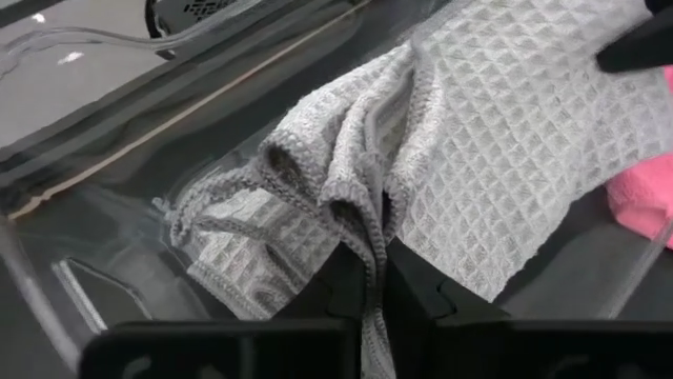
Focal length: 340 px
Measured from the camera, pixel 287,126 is 3.8 in away.
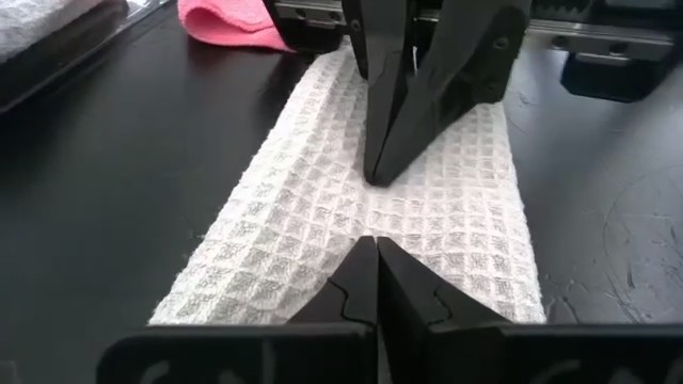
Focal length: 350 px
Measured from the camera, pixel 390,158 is 5.0 in away.
